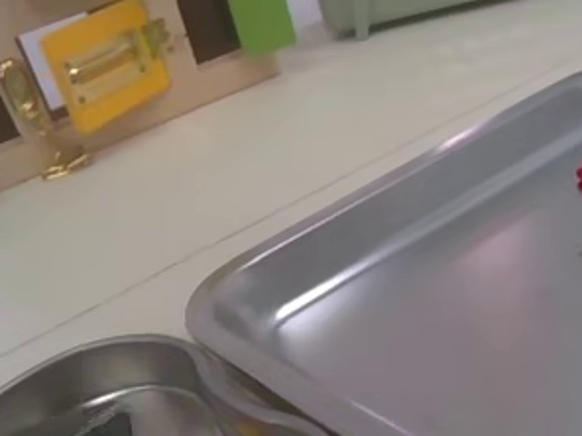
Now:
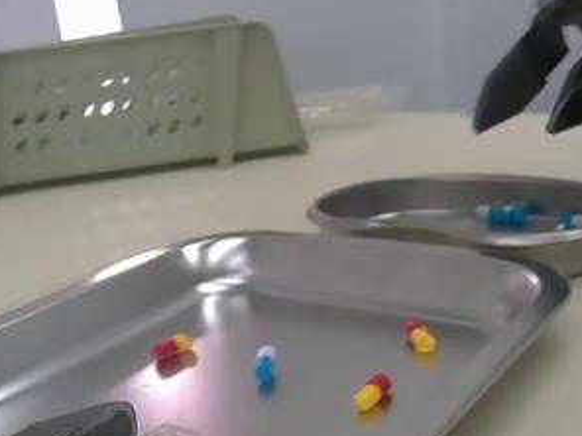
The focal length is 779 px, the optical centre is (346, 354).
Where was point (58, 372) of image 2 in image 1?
[488, 192]
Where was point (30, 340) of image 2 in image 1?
[464, 165]
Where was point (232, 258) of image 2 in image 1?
out of view
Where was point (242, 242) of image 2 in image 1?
out of view
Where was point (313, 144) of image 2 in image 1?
out of view
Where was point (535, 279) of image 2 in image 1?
out of view
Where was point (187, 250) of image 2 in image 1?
out of view
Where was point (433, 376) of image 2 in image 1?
out of view
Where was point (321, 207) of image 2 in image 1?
out of view
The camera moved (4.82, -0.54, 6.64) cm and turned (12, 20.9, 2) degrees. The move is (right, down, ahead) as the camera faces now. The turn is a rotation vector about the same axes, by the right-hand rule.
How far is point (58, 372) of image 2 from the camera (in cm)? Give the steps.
Match in image 1: (488, 192)
Lens distortion: small
Without the rotation = (488, 192) rotated by (-12, -20.9, -2) degrees = (197, 359)
Shift in x = 197 - 58 = 139 px
Pixels from centre = 197 - 346 = -149 px
Depth = (focal length * move right - pixels from centre * move ahead) / shift = (779 * 4.82 - (-149) * 6.64) / 139 = (3754.78 - (-989.36)) / 139 = 4744.14 / 139 = 34.1 cm
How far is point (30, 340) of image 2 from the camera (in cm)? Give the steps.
Match in image 1: (464, 165)
Lens distortion: small
Without the rotation = (464, 165) rotated by (-12, -20.9, -2) degrees = (172, 333)
Shift in x = 172 - 30 = 142 px
Pixels from centre = 172 - 346 = -174 px
Depth = (focal length * move right - pixels from centre * move ahead) / shift = (779 * 4.82 - (-174) * 6.64) / 142 = (3754.78 - (-1155.36)) / 142 = 4910.14 / 142 = 34.6 cm
